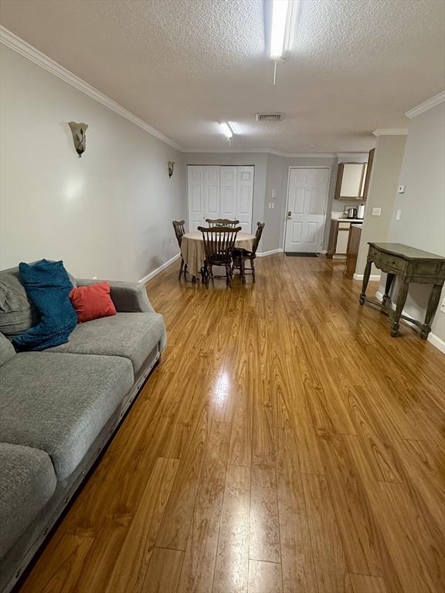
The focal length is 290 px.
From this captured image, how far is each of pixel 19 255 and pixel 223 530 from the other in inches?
90.4

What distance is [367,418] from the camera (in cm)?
185

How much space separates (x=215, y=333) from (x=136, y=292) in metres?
1.02

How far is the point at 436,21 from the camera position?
1.75m

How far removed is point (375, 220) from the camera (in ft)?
15.3

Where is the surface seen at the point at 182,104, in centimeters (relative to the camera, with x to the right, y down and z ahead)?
(-46, -224, 337)

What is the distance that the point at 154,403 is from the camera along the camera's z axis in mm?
1967

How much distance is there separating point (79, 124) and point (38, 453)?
2.85m

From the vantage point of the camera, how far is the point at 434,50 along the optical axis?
6.80 feet

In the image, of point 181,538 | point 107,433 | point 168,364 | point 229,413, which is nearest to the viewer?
point 181,538

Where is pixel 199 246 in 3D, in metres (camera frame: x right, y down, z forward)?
(-0.35, -0.76, 4.43)

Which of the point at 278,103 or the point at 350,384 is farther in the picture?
the point at 278,103

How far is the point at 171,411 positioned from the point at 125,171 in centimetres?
322

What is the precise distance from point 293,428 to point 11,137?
279 centimetres

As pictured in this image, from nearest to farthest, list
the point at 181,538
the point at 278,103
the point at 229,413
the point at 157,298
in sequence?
the point at 181,538 < the point at 229,413 < the point at 278,103 < the point at 157,298

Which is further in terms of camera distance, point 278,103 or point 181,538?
point 278,103

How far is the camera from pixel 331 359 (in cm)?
255

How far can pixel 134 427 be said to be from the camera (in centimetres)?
176

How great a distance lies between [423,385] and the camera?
87.0 inches

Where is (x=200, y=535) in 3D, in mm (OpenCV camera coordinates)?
(-91, 987, 1193)

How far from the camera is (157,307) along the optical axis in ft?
12.1

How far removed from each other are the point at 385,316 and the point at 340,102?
2.50 meters

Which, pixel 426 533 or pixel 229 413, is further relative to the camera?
pixel 229 413
